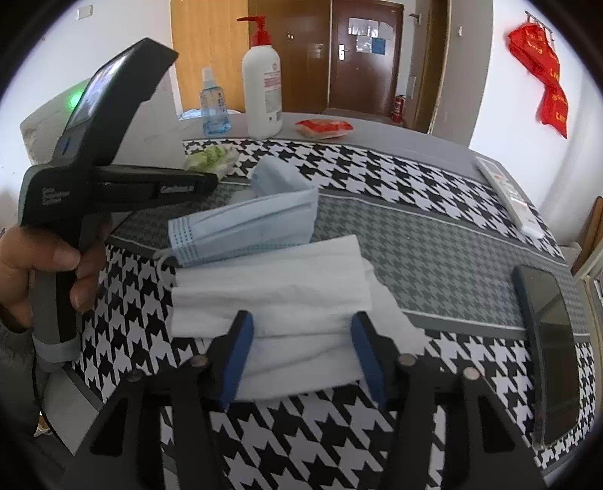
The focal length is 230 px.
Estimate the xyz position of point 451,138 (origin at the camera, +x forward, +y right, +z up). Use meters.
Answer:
(1.113, 0.965, 0.760)

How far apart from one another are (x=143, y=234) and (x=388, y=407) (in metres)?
0.226

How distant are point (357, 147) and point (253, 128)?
5.95 inches

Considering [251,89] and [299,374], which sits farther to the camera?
[251,89]

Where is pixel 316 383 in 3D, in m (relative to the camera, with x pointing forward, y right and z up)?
(0.105, 0.007, -0.065)

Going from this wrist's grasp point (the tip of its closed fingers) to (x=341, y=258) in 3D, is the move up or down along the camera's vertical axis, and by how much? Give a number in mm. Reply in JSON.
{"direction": "up", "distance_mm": 35}

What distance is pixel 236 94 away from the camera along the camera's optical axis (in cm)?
113.3

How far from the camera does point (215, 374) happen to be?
0.225ft

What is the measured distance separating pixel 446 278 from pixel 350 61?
375.4 cm

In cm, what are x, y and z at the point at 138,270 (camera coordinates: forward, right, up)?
(15.3, -13.2, -1.1)

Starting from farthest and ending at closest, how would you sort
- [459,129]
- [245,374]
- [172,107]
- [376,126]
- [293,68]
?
[293,68] > [459,129] > [376,126] > [172,107] > [245,374]

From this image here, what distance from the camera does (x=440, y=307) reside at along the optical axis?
13.3 centimetres

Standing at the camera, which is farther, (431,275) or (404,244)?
(404,244)

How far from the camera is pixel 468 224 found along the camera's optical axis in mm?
189

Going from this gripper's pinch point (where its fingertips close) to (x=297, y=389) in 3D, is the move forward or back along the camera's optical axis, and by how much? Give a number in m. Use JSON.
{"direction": "back", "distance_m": 0.026}

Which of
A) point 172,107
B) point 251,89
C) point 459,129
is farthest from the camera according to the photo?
point 459,129

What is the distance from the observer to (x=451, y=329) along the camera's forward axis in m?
0.121

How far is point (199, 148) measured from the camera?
307 mm

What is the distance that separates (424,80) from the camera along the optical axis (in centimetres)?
164.2

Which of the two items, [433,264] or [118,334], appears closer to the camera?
[118,334]

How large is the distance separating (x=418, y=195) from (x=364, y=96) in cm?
365.0

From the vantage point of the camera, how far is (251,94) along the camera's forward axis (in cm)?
25.3

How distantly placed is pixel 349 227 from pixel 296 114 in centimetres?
34.7

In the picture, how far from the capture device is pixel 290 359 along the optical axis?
11.3 cm

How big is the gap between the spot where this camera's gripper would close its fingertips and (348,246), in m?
0.054

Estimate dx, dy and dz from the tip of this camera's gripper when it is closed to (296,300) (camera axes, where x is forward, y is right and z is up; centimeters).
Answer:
(-0.6, -0.4, 1.3)

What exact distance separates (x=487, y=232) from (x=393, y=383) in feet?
0.691
